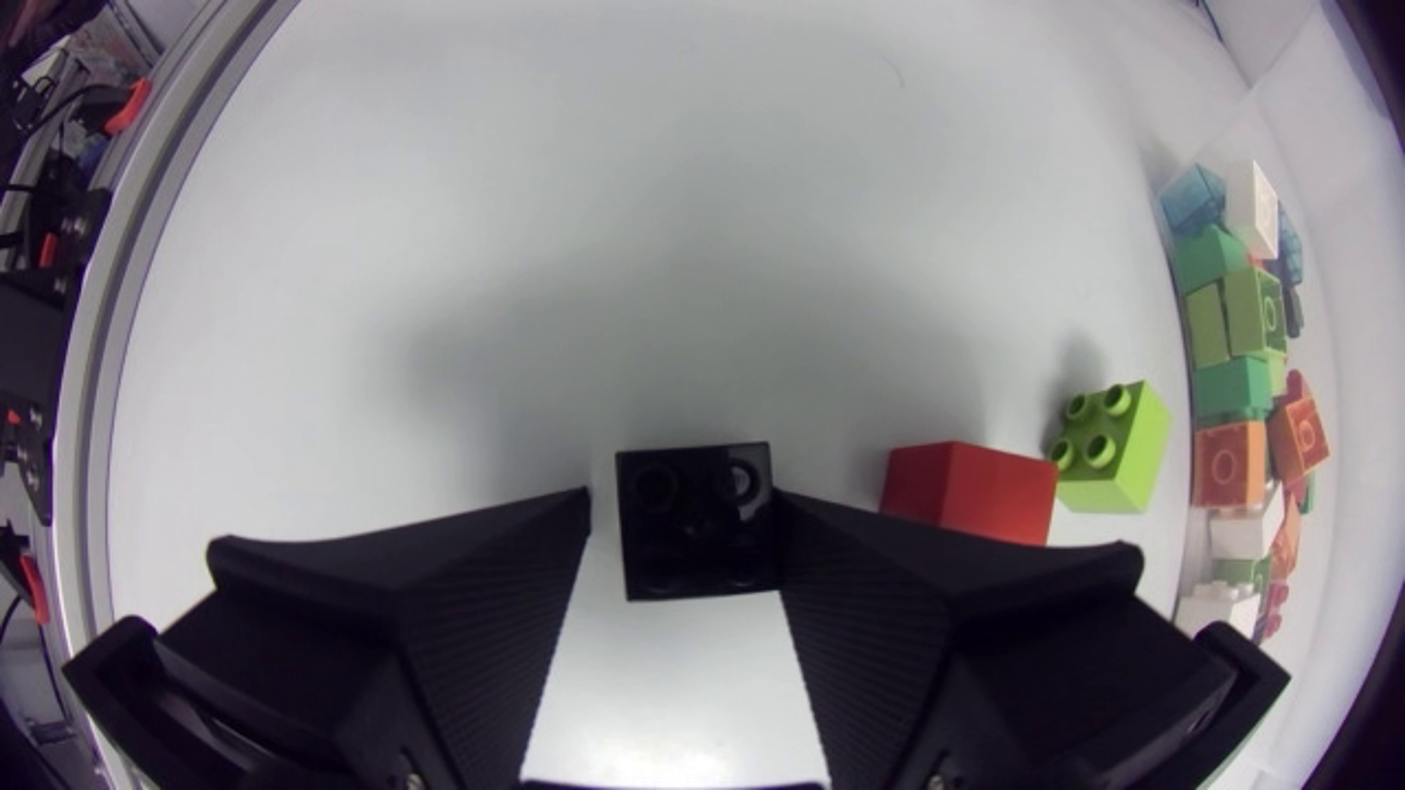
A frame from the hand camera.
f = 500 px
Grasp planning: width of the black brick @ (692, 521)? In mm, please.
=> About 35 mm, judging by the image.
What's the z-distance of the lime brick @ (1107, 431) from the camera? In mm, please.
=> That's 97 mm.
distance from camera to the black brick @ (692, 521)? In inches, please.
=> It's 4.4 in away.
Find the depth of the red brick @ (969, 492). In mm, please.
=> About 86 mm.
